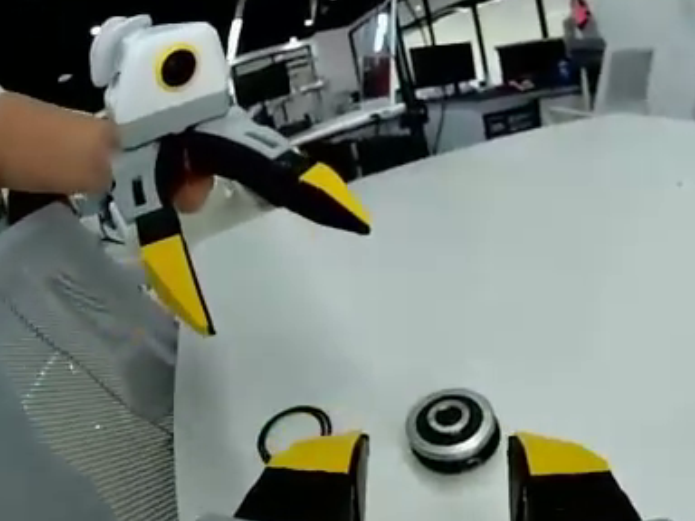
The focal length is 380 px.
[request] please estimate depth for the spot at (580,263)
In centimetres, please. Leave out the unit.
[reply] 26.7
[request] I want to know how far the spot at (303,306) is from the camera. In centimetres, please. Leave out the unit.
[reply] 33.1
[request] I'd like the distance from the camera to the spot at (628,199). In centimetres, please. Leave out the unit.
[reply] 33.8
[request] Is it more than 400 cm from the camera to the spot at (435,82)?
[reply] No.
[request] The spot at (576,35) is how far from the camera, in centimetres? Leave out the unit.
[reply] 177.1
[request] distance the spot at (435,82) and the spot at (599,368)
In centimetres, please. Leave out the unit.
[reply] 245.4
